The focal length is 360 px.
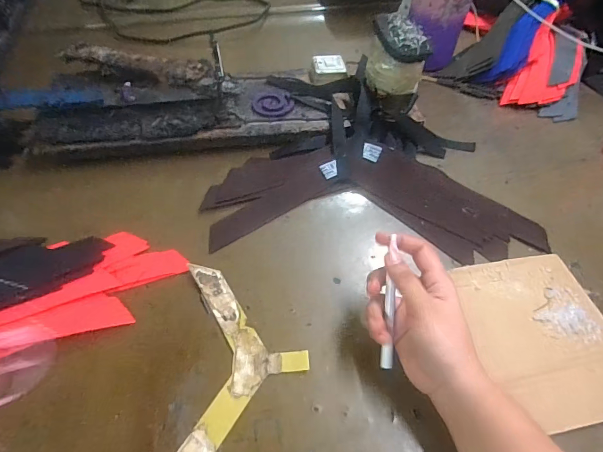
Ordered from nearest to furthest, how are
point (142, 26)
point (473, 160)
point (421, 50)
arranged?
point (421, 50), point (473, 160), point (142, 26)

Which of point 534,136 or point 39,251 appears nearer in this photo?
point 39,251

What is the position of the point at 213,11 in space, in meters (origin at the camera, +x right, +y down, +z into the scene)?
(-0.185, -0.454, 0.758)

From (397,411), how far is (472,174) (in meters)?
0.324

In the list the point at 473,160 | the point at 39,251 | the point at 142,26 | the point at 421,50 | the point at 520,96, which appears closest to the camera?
the point at 39,251

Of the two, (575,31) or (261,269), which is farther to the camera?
(575,31)

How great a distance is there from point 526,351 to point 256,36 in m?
0.672

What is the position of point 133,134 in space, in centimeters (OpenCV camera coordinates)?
(-22.0, -12.1, 47.2)

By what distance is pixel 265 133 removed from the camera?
48.7 cm

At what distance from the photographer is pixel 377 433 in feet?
1.001

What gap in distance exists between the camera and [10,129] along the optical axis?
0.512 meters

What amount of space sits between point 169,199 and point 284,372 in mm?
253

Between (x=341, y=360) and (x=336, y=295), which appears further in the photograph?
(x=336, y=295)

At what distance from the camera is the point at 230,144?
0.484 meters

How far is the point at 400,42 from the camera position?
0.447 m

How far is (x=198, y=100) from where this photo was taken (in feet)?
1.564

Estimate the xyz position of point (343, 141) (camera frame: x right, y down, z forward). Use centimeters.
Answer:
(5.6, -11.2, 48.0)

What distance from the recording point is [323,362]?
0.336 meters

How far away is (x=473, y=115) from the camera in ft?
1.855

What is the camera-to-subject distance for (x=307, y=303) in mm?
372

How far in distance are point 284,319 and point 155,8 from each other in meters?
0.758

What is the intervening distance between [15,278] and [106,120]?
0.730ft

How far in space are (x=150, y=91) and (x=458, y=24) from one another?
490mm
